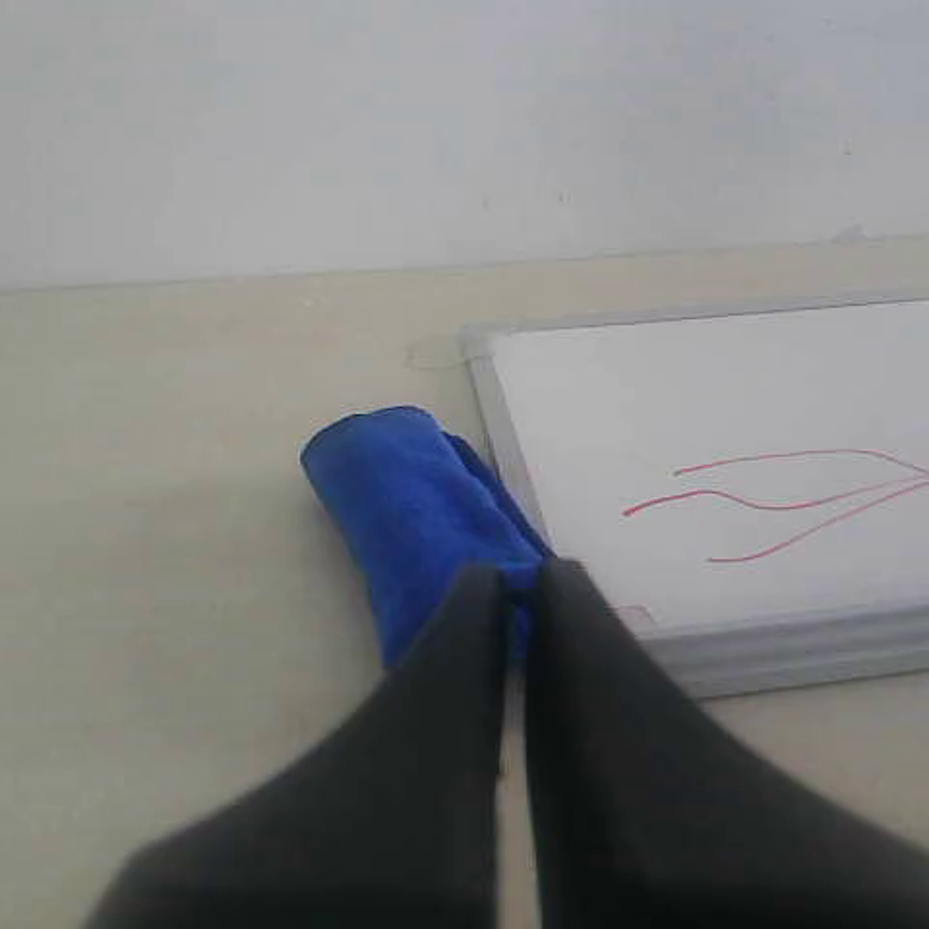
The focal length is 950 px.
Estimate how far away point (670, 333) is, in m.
0.59
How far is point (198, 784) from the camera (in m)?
0.32
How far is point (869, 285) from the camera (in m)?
0.66
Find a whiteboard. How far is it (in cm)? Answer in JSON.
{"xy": [815, 417], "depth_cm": 51.1}
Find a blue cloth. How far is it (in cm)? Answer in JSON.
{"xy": [417, 521], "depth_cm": 37.6}
